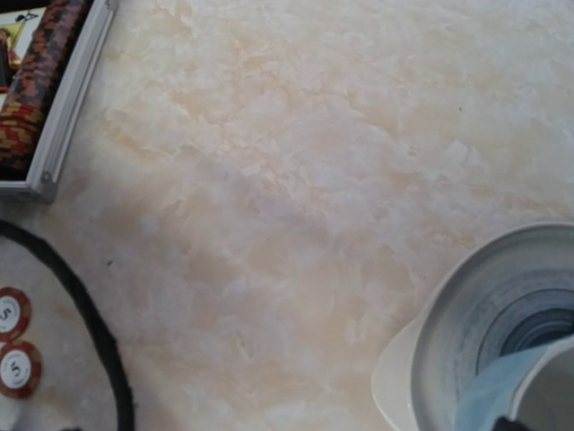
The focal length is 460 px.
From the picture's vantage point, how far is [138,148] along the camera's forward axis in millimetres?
332

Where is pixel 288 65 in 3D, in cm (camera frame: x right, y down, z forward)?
(0.5, -11.6, 34.4)

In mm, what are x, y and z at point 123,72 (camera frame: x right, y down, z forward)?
(-133, -120, 362)

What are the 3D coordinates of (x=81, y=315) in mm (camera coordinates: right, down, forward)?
(-136, 67, 291)

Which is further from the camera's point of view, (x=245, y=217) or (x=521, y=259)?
(x=245, y=217)

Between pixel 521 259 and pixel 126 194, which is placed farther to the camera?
pixel 126 194

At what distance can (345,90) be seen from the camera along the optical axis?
13.01 inches

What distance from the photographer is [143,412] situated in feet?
0.867

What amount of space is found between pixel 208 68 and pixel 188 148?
2.87 inches

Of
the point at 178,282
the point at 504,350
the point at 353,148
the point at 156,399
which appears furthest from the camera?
the point at 353,148

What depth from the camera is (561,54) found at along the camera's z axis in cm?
32.4

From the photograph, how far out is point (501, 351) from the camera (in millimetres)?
244

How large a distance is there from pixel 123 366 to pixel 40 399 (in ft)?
0.215

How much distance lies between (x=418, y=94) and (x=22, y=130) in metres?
0.292

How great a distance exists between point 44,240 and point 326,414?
231mm

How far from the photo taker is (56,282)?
30.1 centimetres

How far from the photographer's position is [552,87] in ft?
1.031

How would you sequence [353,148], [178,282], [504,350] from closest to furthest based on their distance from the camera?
1. [504,350]
2. [178,282]
3. [353,148]

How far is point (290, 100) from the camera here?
332mm

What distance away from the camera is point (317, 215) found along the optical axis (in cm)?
29.8

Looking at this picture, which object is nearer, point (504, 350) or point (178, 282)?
point (504, 350)

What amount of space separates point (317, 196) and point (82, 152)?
0.612 feet

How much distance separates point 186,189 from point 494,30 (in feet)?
0.905
